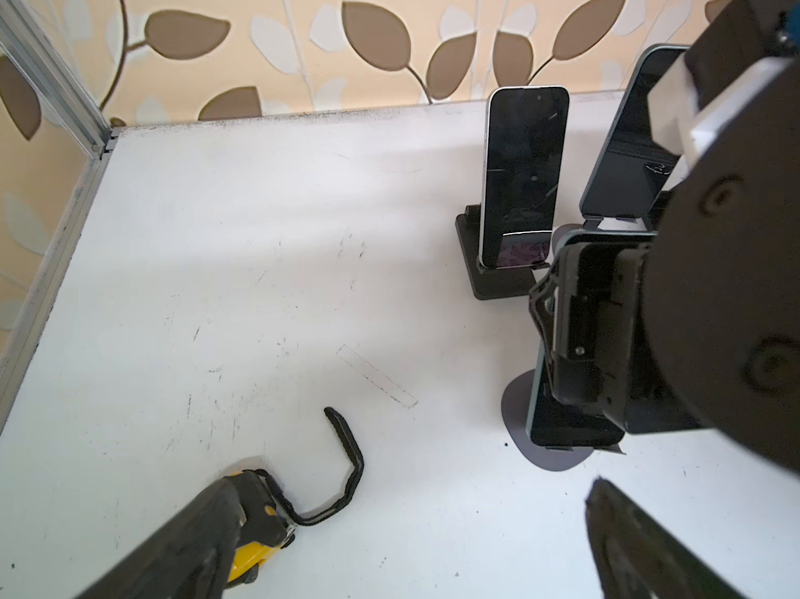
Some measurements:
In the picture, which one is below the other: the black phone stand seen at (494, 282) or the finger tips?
the finger tips
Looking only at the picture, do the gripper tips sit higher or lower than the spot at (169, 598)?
higher
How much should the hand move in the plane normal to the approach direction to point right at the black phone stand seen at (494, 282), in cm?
right: 9.0 cm, then down: 6.8 cm
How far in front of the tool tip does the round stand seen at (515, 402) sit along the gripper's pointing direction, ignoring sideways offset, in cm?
18.7 cm
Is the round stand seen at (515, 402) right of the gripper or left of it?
right
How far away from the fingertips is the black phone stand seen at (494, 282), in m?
0.309 m
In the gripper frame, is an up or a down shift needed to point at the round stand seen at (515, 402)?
down
